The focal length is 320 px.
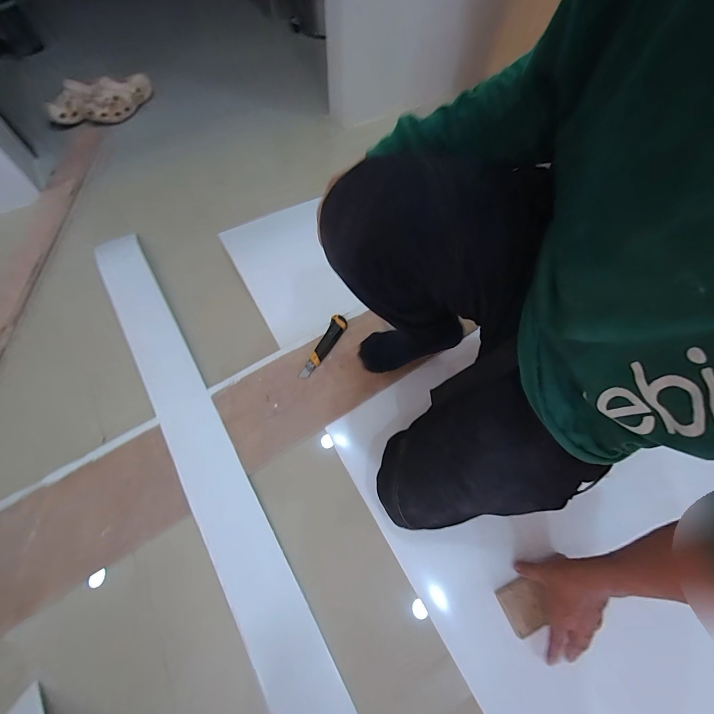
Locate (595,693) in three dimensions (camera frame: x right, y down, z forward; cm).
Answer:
(80.0, 113.1, 108.5)

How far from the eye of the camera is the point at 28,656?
0.48 m

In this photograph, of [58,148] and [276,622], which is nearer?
[276,622]

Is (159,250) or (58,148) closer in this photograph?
(159,250)

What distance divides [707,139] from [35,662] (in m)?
0.93

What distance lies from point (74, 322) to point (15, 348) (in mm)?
127

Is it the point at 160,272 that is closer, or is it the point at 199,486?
the point at 199,486

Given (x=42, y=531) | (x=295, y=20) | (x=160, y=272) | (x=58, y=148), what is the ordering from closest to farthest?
(x=42, y=531)
(x=160, y=272)
(x=58, y=148)
(x=295, y=20)

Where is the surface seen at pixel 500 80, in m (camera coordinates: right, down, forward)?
(0.155, -0.299, 0.350)

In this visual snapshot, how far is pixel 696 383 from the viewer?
244 mm

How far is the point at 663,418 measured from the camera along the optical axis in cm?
28.4

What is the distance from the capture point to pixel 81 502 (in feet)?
1.91

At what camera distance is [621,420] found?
327 mm

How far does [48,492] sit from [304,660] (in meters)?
0.56

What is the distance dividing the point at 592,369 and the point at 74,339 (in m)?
1.04

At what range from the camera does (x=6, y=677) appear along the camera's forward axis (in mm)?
465

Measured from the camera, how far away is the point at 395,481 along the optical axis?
0.52 meters

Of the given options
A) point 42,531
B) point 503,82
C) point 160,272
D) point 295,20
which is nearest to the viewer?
point 503,82

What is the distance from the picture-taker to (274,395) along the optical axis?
2.233 feet

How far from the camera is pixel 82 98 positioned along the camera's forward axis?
105.5 cm

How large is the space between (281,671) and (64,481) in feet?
1.71

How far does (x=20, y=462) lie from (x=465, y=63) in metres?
1.67

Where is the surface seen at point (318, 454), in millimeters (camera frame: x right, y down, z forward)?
(-123, 306, 1019)
